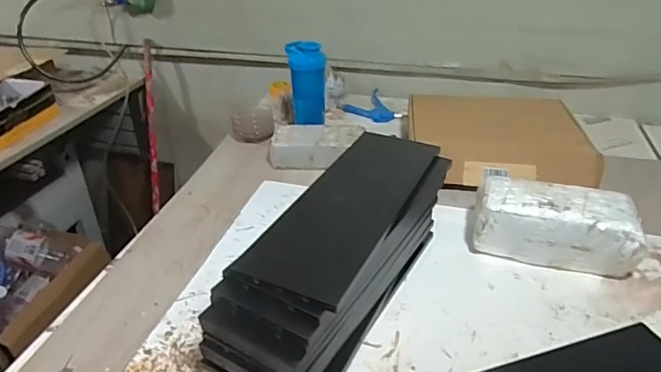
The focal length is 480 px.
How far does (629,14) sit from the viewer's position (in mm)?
1231

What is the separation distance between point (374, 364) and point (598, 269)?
403 millimetres

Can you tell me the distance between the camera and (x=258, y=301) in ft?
1.759

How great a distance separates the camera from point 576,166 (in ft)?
3.252

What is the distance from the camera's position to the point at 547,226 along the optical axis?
29.34 inches

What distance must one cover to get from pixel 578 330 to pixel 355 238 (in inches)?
13.99

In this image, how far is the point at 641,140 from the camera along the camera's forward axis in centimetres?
118.4

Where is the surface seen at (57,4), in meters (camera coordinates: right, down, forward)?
(-0.811, -0.539, 1.437)

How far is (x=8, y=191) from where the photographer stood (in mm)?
1522

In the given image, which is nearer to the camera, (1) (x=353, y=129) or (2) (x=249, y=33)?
(1) (x=353, y=129)

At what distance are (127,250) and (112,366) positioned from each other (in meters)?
0.259

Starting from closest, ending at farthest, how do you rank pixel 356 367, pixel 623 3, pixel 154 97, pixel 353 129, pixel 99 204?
1. pixel 356 367
2. pixel 353 129
3. pixel 623 3
4. pixel 154 97
5. pixel 99 204

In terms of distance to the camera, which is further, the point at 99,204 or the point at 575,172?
the point at 99,204

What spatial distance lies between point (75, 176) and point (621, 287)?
1.817 metres

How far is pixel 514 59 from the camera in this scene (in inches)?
52.26

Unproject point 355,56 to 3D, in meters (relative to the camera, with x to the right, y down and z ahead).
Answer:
(0.074, -0.385, 1.435)

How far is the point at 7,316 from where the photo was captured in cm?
138.3

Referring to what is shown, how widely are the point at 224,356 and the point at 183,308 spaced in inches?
7.65

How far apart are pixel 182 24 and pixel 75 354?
1135 mm

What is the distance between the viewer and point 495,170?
971 millimetres

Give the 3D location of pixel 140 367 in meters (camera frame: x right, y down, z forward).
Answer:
(-0.249, 0.238, 0.633)

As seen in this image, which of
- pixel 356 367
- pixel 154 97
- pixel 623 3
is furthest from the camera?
pixel 154 97
